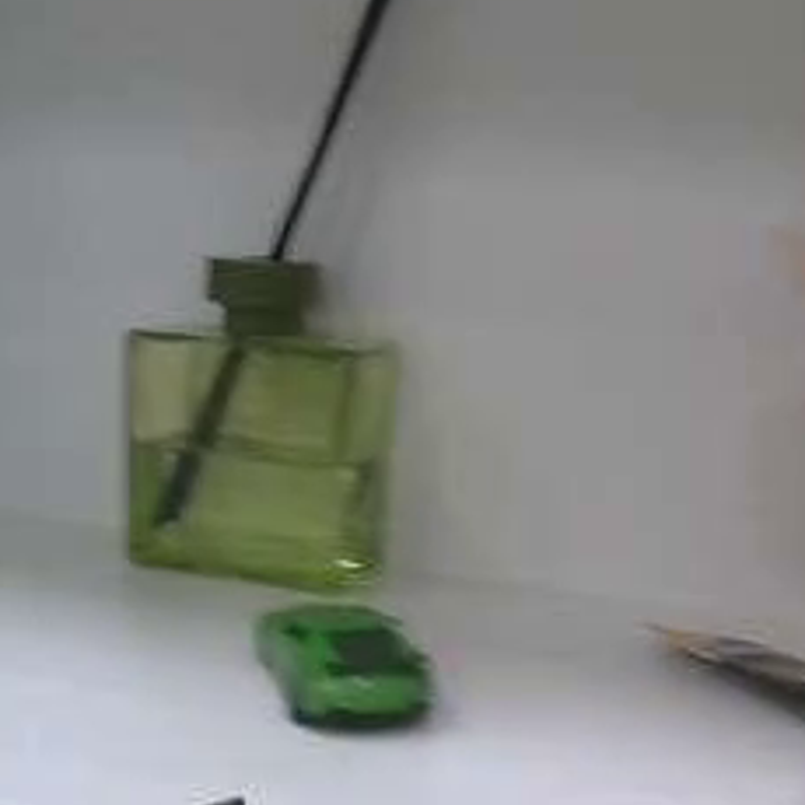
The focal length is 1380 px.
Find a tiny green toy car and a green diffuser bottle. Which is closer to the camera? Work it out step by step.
Tiny green toy car: at (341, 663), depth ≈ 36.4 cm
Green diffuser bottle: at (260, 453), depth ≈ 49.5 cm
Depths: 36.4 < 49.5
Closer to the camera: tiny green toy car
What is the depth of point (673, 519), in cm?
49.5
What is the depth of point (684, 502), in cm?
49.1
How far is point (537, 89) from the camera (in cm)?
47.9
